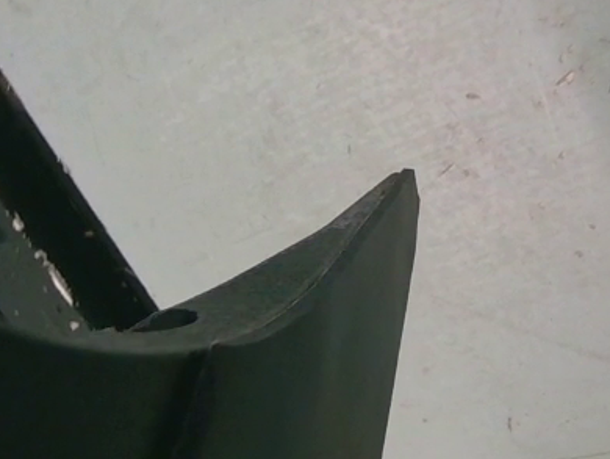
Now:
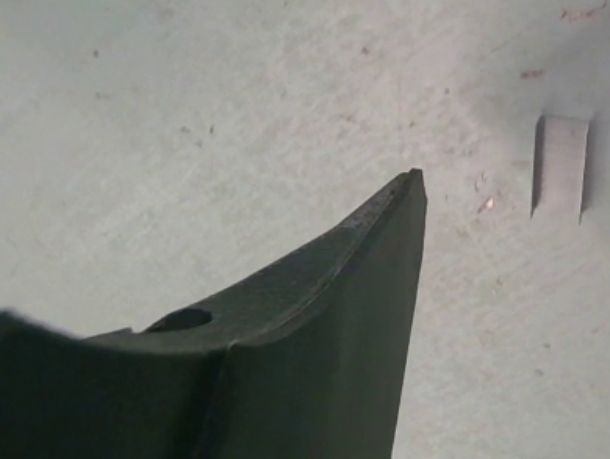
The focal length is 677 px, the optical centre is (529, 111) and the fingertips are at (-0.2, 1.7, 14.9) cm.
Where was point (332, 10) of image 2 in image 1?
out of view
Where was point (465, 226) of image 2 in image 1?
[541, 96]
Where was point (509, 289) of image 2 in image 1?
[569, 164]
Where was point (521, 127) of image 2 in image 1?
out of view
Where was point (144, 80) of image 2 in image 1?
out of view
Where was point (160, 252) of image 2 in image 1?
[238, 87]
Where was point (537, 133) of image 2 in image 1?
out of view
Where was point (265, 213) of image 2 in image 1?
[351, 59]
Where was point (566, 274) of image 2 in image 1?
out of view
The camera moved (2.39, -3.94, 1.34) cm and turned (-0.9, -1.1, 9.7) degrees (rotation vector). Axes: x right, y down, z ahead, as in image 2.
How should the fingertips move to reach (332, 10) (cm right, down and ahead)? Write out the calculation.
Same point in image 1: out of view, so can't triangulate
Depth by eye: about 16.6 cm
Right of the camera = (x - centre x) * depth / focal length = (332 - 529) * 16.6 / 677 = -4.8 cm
Down from the camera = (y - centre y) * depth / focal length = (10 - 111) * 16.6 / 677 = -2.5 cm
From the fingertips = (right, down, depth) - fingertips = (-4.8, -2.5, 16.6) - (-0.2, 1.7, 14.9) = (-4.6, -4.2, 1.7) cm
Would the fingertips close on that exact spot? no
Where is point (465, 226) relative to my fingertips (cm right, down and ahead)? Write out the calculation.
Same point in image 1: (541, 96)
Lens distortion: small
Corrected for the turn = (541, 96) rotated by (0.9, 1.1, -9.7) degrees = (550, 82)
Disparity in y = 82 - 226 = -144 px
Pixels from centre = 82 - 111 = -29 px
Depth = (focal length * move down - pixels from centre * move ahead) / disparity = (677 * (-3.94) - (-29) * 1.34) / (-144) = (-2667.38 - (-38.86)) / (-144) = -2628.52 / (-144) = 18.3 cm
Right of the camera = (x - centre x) * depth / focal length = (465 - 529) * 18.3 / 677 = -1.7 cm
Down from the camera = (y - centre y) * depth / focal length = (226 - 111) * 18.3 / 677 = 3.1 cm
From the fingertips = (right, down, depth) - fingertips = (-1.7, 3.1, 18.3) - (-0.2, 1.7, 14.9) = (-1.5, 1.4, 3.4) cm
Would the fingertips close on that exact spot? no
